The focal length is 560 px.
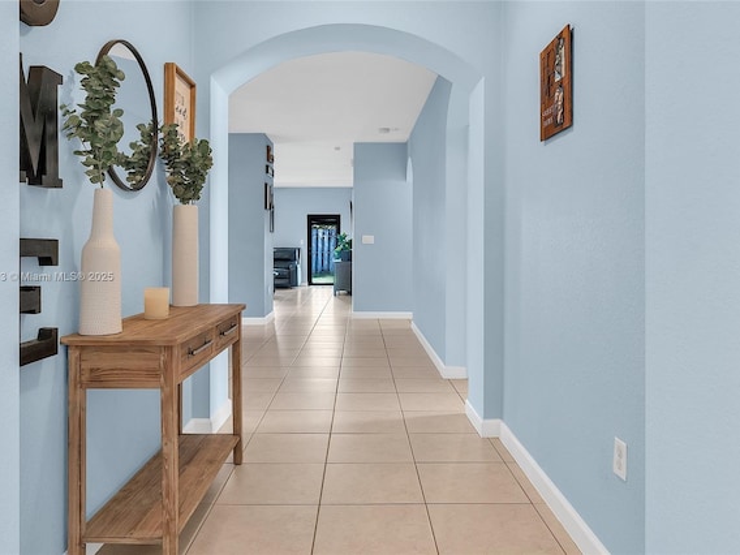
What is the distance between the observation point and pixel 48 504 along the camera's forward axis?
63.7 inches

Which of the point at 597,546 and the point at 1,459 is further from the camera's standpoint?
the point at 597,546

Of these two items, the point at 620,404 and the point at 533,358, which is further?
the point at 533,358

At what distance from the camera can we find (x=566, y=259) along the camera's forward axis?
2.06m

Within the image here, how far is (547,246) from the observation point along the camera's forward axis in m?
2.27

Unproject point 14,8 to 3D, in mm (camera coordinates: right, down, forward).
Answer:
(-600, -455, 938)

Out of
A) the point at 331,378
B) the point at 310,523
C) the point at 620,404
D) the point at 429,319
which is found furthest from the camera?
the point at 429,319

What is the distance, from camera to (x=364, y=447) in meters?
2.89

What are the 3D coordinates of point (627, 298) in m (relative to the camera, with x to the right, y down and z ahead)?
(0.73, 0.06, 1.60)

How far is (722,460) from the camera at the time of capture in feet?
3.48

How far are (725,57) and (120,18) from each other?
2.04 metres

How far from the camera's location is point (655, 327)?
126 cm

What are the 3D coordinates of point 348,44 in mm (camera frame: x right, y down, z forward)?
(-123, -1331, 3198)

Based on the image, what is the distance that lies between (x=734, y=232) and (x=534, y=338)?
4.76ft

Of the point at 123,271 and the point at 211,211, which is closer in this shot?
the point at 123,271

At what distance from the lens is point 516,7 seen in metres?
2.74

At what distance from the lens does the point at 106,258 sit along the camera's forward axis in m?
1.71

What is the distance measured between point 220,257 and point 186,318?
3.95 ft

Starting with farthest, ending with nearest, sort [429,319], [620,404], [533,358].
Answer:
[429,319], [533,358], [620,404]

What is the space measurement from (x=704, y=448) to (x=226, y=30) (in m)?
2.89

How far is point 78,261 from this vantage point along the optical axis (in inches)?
71.0

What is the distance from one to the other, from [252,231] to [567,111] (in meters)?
5.99

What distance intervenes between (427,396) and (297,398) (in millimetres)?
912
